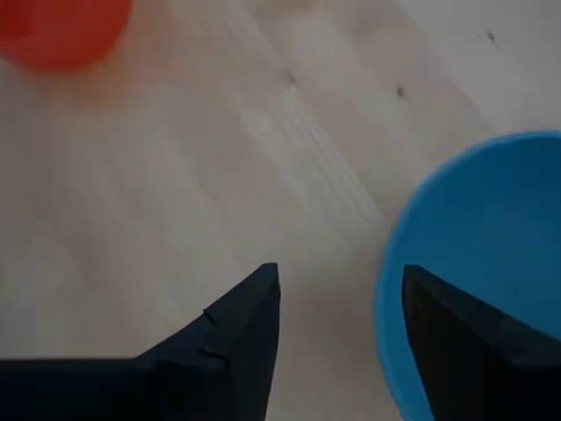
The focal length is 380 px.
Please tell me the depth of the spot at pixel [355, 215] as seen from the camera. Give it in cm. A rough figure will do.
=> 22cm.
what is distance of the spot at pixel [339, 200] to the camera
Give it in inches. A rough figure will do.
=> 9in.
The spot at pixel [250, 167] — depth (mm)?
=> 232mm.
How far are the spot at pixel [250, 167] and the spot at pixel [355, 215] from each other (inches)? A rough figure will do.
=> 3in.
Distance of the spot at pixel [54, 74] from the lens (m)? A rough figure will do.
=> 0.25m.
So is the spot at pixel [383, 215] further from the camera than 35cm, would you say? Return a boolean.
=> False
